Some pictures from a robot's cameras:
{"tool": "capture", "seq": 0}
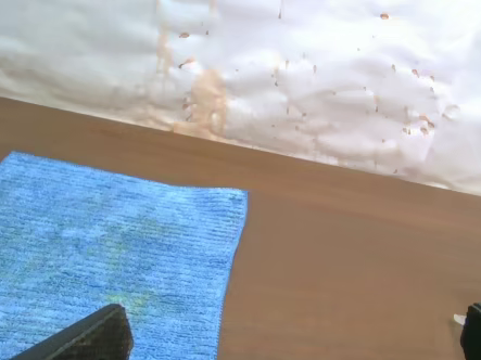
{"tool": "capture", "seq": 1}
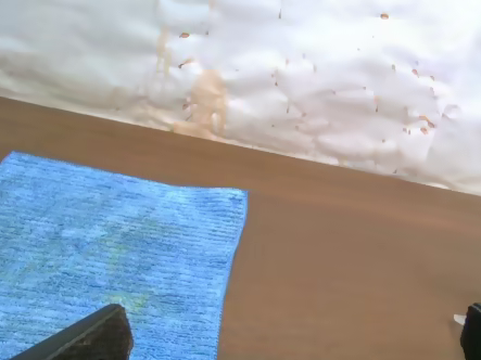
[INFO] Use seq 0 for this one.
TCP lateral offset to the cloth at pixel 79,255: Left: 20.2 cm.
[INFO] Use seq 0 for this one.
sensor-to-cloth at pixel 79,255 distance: 31.9 cm.
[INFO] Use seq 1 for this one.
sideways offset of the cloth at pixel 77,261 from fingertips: Left: 20.0 cm.
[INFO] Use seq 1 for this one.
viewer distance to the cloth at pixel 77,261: 31.3 cm.
